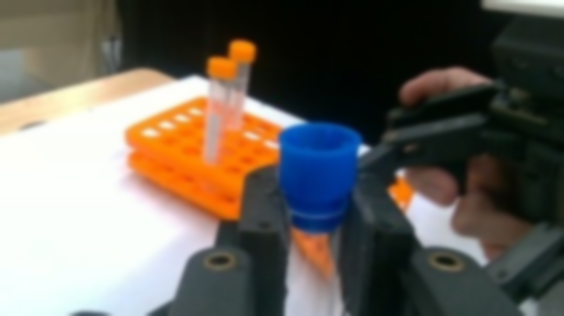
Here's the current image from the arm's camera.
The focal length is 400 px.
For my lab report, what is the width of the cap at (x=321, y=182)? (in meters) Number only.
0.019
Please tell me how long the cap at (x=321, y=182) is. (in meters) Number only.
0.029
